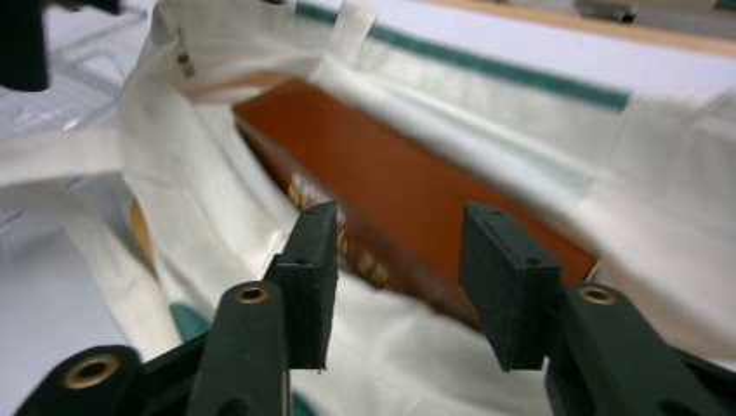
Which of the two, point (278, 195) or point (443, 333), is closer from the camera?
point (443, 333)

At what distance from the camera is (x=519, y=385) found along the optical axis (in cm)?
11.4

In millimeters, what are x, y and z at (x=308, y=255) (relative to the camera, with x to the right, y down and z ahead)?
(-11, 9, 72)

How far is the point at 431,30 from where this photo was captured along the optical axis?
372 mm

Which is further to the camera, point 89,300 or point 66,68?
point 66,68

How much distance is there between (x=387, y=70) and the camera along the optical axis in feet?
0.735

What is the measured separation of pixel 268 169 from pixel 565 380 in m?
0.172

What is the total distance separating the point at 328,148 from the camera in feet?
0.588

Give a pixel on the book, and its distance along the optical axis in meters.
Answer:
(391,177), 0.164 meters

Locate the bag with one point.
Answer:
[677, 203]

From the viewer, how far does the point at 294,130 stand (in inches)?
7.50

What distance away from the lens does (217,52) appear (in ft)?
0.790

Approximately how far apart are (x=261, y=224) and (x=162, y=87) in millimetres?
114

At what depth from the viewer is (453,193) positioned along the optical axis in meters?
0.157

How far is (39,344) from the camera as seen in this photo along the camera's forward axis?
0.171 meters

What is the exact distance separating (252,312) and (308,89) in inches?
7.00

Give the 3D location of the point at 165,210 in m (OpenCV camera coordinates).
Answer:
(-0.104, 0.002, 0.194)

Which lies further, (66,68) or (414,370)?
(66,68)

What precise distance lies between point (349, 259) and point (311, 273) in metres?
0.110
